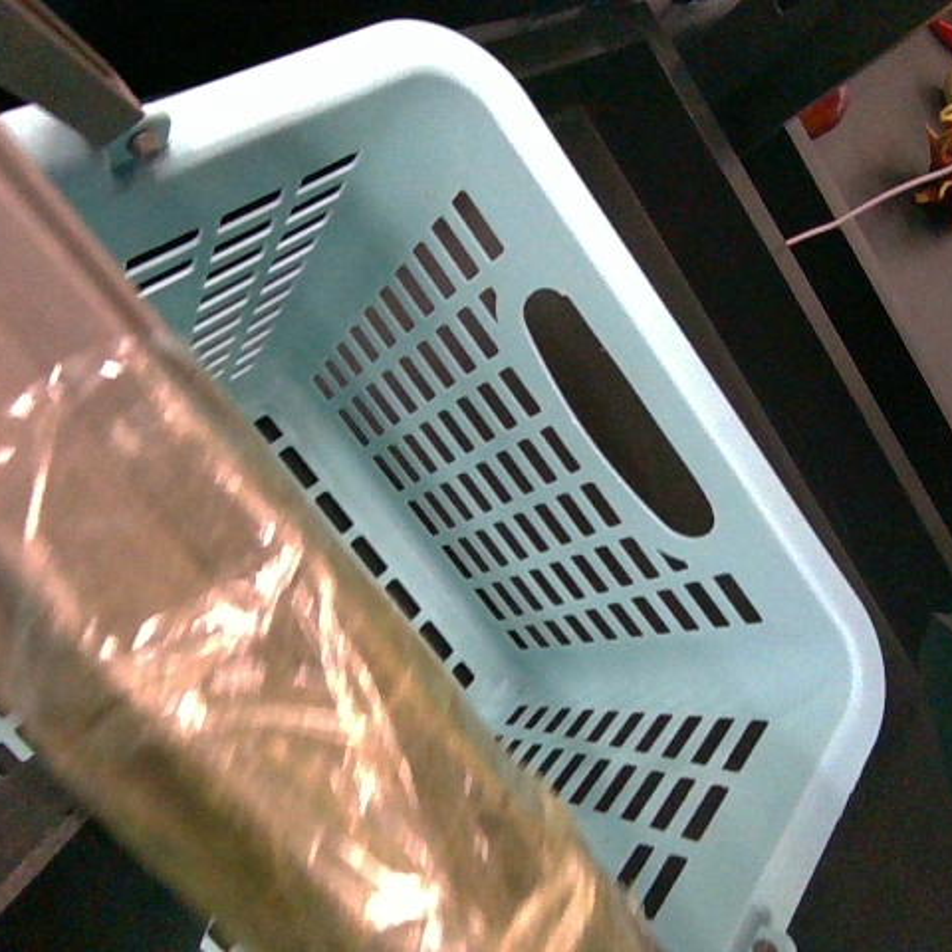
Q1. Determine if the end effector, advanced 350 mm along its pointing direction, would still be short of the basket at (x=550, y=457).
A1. no

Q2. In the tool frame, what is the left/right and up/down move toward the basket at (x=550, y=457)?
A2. 2 mm to the left, 82 mm down

